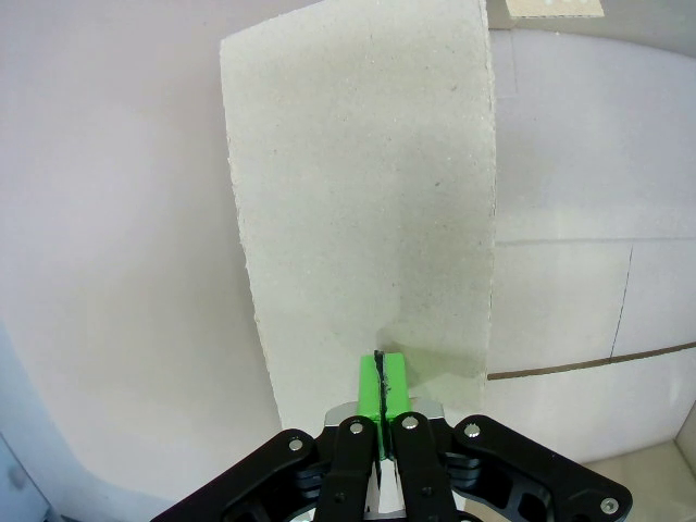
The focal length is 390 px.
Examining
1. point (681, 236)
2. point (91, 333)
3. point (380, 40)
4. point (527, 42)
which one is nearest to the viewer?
point (380, 40)

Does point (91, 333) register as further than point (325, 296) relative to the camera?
Yes

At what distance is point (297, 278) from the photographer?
15.9 cm

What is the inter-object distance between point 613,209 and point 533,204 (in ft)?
0.19

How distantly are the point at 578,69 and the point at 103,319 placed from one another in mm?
391

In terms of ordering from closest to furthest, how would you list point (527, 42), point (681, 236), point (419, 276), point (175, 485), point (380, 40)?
1. point (380, 40)
2. point (419, 276)
3. point (527, 42)
4. point (681, 236)
5. point (175, 485)

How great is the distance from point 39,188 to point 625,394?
51.0cm

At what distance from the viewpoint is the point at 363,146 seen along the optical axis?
131 millimetres

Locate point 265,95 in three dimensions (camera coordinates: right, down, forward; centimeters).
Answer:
(-2.9, -6.4, 13.9)

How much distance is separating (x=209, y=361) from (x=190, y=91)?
19.6 centimetres

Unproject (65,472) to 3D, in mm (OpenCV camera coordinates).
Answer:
(-414, 312, 423)

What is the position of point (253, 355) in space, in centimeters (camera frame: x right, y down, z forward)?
(-6.5, 6.7, 28.0)

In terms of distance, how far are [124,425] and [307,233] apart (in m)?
0.34

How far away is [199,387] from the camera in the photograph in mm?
300

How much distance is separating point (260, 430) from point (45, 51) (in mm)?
362

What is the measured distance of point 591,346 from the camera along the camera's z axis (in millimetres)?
240

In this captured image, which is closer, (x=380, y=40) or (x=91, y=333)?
(x=380, y=40)

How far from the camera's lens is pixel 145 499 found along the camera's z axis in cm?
39.8

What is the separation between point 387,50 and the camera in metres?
0.12

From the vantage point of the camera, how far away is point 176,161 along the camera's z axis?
9.19 inches

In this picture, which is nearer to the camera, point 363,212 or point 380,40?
point 380,40

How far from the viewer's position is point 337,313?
15.7cm

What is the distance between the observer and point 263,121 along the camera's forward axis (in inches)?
5.63
